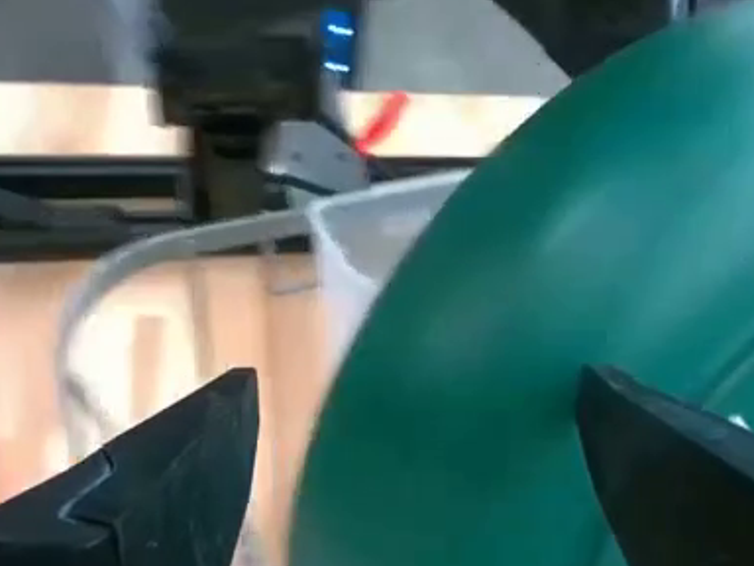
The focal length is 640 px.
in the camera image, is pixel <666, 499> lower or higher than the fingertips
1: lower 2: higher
1
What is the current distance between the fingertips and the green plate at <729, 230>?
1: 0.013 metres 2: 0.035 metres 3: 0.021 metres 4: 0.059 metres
4
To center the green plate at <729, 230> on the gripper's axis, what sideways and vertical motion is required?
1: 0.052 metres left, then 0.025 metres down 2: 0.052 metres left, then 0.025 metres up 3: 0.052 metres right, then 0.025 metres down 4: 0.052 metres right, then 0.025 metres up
4
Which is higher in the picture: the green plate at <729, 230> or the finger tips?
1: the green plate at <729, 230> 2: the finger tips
1
